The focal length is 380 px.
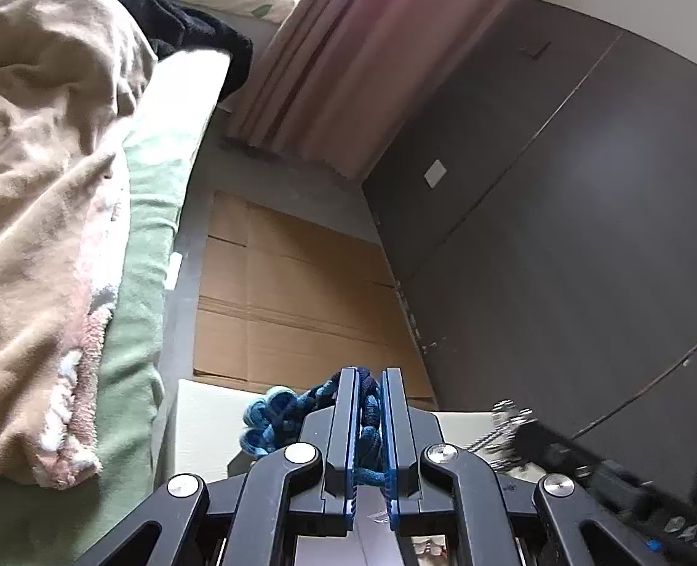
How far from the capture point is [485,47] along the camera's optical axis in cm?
122.5

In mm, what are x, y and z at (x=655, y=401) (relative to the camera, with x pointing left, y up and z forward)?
(-602, -238, 539)

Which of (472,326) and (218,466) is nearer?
(218,466)

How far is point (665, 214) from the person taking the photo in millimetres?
600

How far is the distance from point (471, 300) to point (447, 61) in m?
0.98

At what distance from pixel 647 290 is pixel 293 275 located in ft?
3.10

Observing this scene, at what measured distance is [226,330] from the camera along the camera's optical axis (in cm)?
87.0

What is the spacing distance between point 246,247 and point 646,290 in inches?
41.50

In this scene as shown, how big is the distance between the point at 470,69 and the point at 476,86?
0.402 ft

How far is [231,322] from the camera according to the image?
0.89m

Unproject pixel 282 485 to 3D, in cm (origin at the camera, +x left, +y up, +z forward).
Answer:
(1.4, -4.2, 7.0)

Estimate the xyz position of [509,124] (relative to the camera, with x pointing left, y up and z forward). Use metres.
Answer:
(-0.511, 0.510, 1.059)

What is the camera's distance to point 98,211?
0.981 feet

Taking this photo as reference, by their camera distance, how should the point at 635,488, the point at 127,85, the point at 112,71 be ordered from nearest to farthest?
the point at 635,488, the point at 112,71, the point at 127,85

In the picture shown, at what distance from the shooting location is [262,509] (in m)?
0.06

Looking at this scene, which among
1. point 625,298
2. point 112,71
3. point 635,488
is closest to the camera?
point 635,488

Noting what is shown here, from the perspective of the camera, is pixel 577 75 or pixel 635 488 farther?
pixel 577 75

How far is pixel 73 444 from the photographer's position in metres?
0.17

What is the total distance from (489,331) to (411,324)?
1.088 feet

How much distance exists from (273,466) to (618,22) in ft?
4.37

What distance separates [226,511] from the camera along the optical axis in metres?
0.07

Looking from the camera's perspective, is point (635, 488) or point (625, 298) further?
point (625, 298)

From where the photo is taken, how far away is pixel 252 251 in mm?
1103
